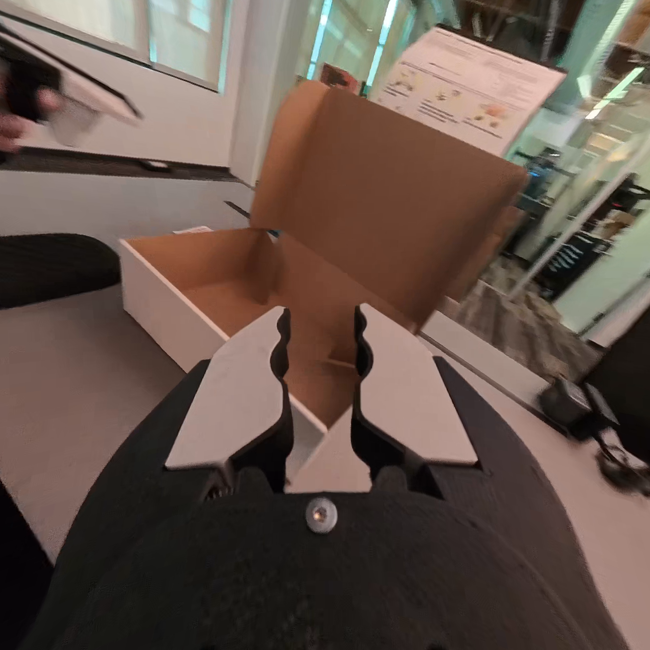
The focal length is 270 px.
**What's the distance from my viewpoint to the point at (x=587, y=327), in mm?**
approx. 3429 mm

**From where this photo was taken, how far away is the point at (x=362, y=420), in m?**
approx. 0.072 m

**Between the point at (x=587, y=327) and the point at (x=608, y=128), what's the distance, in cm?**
approx. 286.1 cm

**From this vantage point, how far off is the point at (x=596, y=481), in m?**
approx. 0.451 m

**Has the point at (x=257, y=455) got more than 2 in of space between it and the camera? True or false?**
true

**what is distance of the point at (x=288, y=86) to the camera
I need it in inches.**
approx. 119.3 in

